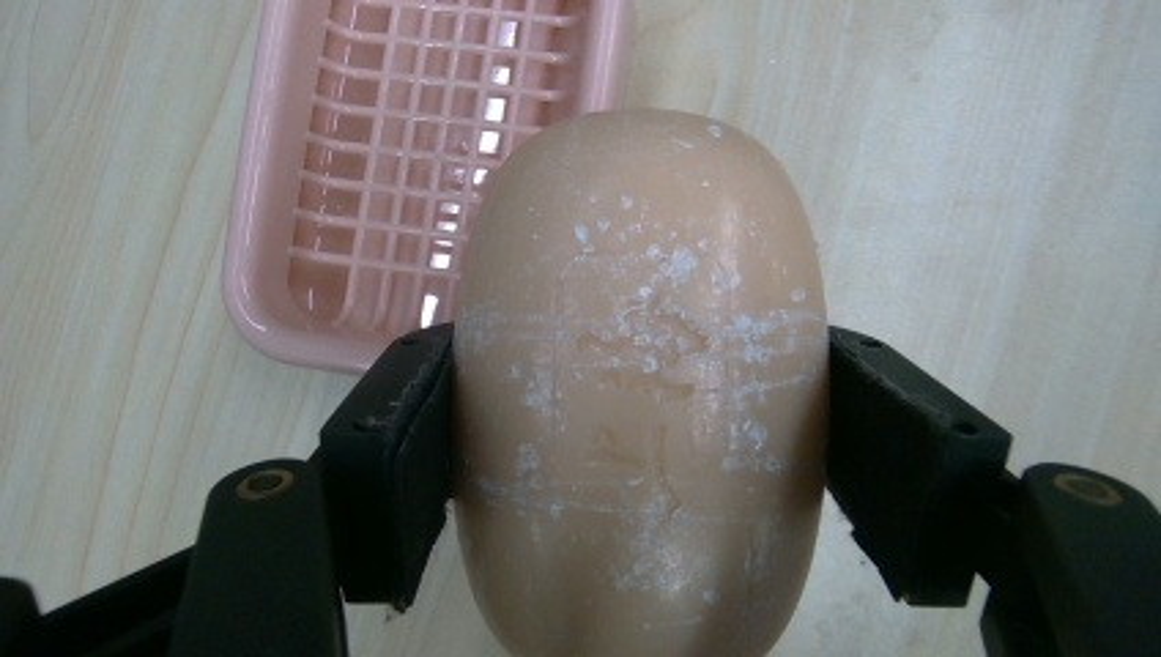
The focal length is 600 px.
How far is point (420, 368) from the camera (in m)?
0.081
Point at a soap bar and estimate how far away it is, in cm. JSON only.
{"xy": [642, 316], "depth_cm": 7.4}
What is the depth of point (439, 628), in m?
0.165
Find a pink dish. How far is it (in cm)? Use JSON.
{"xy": [403, 88], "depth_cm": 15.7}
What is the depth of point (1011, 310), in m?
0.158
